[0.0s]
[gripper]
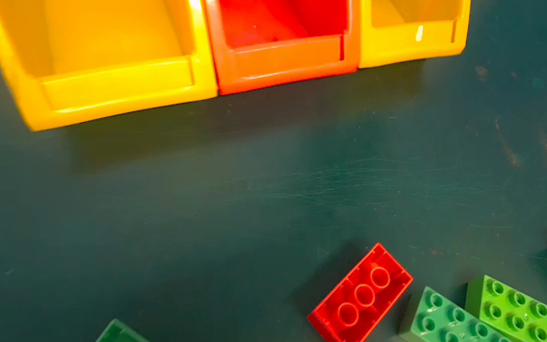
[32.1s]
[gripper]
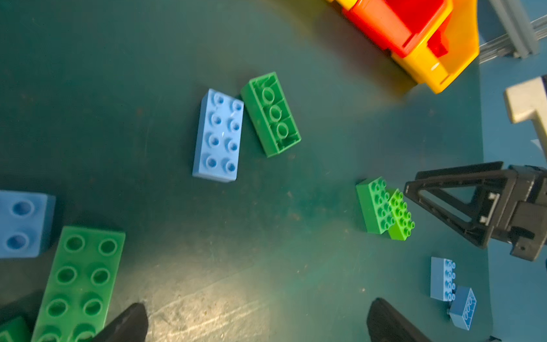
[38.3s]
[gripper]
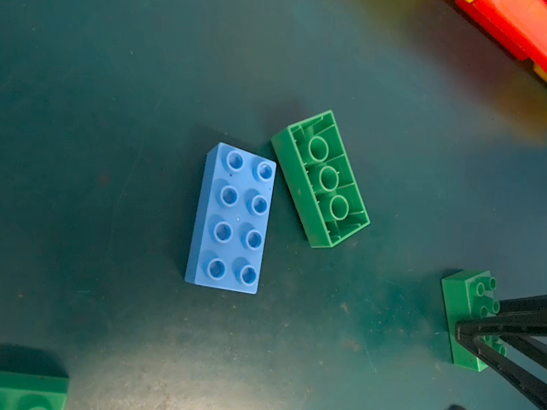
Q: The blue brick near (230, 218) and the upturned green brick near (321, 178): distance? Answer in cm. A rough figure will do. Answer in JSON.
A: {"result_cm": 6}
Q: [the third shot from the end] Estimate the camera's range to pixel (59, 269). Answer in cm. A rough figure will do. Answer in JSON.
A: {"result_cm": 21}
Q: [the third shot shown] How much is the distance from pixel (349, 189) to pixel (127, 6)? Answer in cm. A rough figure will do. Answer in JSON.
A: {"result_cm": 14}
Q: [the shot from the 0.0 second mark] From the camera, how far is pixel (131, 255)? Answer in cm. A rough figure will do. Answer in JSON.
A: {"result_cm": 22}
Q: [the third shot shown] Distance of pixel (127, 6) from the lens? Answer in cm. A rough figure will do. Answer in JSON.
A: {"result_cm": 17}
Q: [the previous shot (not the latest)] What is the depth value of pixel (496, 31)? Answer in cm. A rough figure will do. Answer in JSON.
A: {"result_cm": 63}
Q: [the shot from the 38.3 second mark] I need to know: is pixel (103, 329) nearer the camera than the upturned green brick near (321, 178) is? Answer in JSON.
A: {"result": true}
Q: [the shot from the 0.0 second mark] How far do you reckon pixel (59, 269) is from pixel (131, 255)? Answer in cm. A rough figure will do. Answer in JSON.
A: {"result_cm": 4}
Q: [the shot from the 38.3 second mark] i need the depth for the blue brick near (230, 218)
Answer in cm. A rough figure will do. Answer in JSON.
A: {"result_cm": 16}
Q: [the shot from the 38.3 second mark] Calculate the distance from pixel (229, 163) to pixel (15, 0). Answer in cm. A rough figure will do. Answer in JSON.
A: {"result_cm": 11}
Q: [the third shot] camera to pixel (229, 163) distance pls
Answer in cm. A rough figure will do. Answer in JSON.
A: {"result_cm": 16}
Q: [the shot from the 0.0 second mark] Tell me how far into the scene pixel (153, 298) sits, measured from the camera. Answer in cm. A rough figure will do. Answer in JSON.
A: {"result_cm": 21}
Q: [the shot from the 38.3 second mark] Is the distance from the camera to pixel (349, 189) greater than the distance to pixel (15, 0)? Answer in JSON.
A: {"result": true}
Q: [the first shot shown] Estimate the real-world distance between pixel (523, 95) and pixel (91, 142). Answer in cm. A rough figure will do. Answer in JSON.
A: {"result_cm": 41}
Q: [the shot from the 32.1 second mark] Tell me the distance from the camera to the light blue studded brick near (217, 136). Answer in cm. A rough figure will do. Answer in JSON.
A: {"result_cm": 17}
